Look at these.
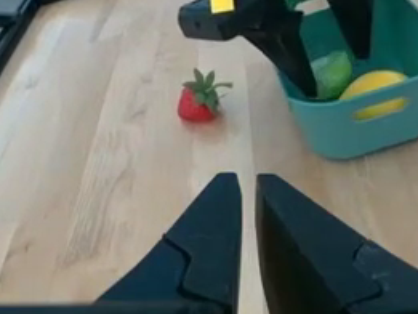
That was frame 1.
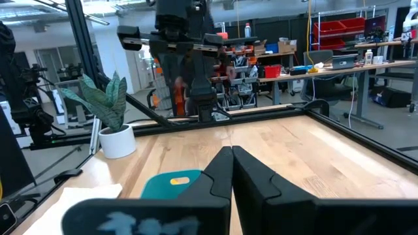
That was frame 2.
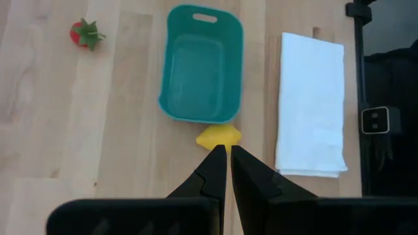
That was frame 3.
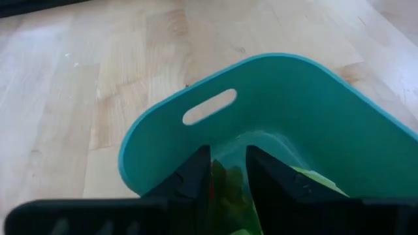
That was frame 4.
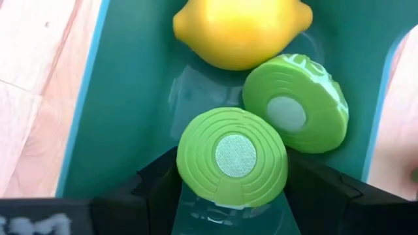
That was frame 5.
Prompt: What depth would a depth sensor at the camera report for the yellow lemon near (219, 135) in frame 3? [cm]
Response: 27.7 cm

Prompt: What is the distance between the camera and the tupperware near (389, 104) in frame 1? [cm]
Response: 30.6 cm

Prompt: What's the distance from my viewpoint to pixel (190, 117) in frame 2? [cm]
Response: 80.9 cm

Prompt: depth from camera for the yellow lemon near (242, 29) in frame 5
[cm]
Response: 8.2 cm

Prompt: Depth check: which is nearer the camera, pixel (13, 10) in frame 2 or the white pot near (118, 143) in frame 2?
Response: the white pot near (118, 143) in frame 2

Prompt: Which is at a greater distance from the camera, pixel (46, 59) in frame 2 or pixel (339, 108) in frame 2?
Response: pixel (46, 59) in frame 2

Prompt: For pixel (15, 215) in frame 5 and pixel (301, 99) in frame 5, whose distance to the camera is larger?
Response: pixel (301, 99) in frame 5

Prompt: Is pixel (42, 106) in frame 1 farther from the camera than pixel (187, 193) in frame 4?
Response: yes

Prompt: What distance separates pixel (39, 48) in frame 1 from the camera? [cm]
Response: 62.5 cm

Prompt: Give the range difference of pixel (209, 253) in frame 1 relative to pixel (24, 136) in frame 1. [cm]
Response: -42.1 cm

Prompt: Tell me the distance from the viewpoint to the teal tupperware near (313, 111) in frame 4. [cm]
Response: 11.3 cm

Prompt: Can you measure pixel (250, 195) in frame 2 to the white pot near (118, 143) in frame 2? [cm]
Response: 57.3 cm

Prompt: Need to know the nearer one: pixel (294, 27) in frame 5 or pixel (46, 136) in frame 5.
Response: pixel (294, 27) in frame 5

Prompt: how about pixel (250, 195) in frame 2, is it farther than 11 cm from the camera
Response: no

